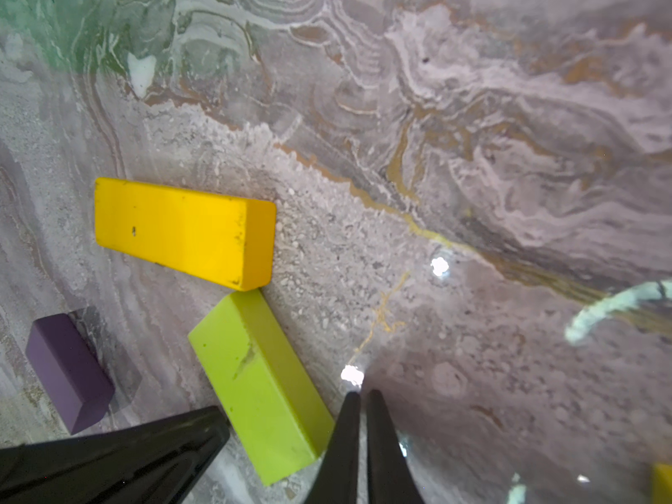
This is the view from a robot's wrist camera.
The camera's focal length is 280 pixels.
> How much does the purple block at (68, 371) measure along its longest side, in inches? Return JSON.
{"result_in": 2.6}
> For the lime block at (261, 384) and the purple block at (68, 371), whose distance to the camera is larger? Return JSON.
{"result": "purple block"}
